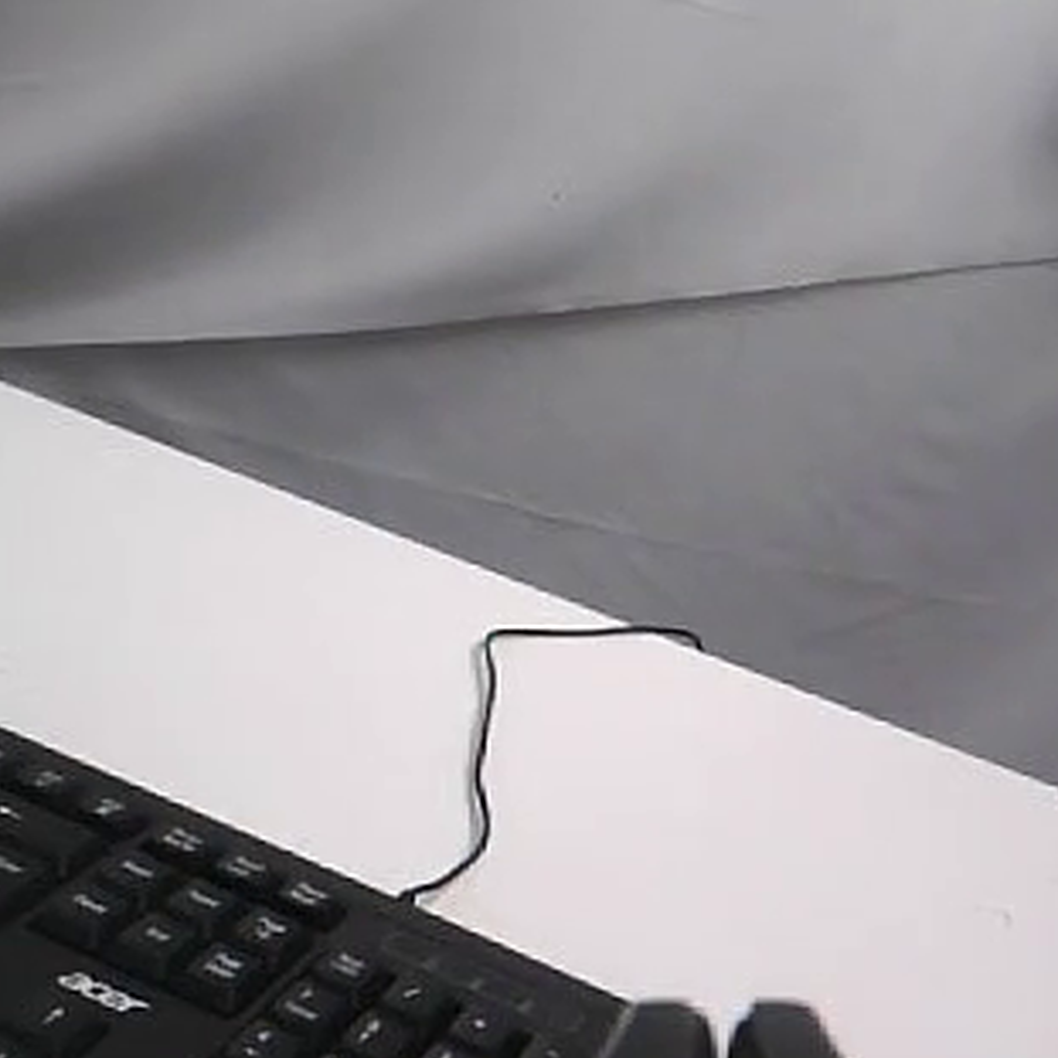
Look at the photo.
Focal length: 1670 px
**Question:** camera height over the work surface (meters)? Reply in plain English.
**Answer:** The camera is 0.273 m above the work surface.

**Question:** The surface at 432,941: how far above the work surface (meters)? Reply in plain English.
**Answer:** Relative to the work surface, the height of the surface at 432,941 is 0.019 m.

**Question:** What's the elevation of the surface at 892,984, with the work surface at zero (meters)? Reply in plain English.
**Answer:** The surface at 892,984 is 0.000 m above the work surface.

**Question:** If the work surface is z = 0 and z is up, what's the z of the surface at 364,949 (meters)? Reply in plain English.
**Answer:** Measured up from the work surface, the surface at 364,949 is at 0.019 m.

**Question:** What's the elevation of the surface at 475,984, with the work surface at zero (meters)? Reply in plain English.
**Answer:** Measured up from the work surface, the surface at 475,984 is at 0.020 m.

